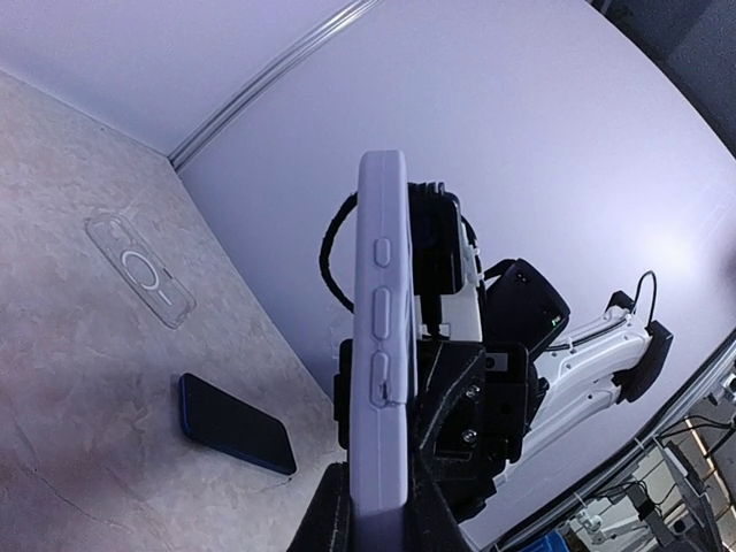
[INFO] depth to pixel (612, 321): 38cm.
[INFO] camera depth of pixel (370, 344): 9cm.
[INFO] pixel (455, 244) depth estimate: 18cm.
[INFO] viewer distance to pixel (424, 276): 19cm.
[INFO] pixel (461, 143) camera distance: 70cm.
[INFO] pixel (564, 205) camera depth: 66cm.
[INFO] pixel (710, 173) distance from lens: 60cm.
